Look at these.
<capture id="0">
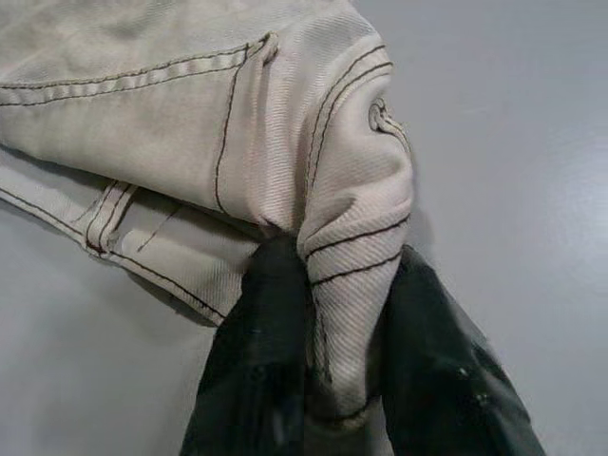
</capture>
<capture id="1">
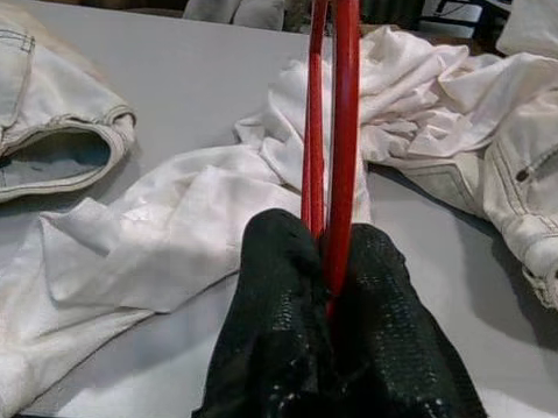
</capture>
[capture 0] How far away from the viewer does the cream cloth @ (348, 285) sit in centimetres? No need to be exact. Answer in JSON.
{"value_cm": 7}
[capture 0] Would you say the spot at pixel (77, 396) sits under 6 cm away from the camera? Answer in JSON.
{"value": false}
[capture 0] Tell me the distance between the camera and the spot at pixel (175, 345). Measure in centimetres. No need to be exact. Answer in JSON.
{"value_cm": 10}
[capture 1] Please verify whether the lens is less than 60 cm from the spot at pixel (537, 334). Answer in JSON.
{"value": true}
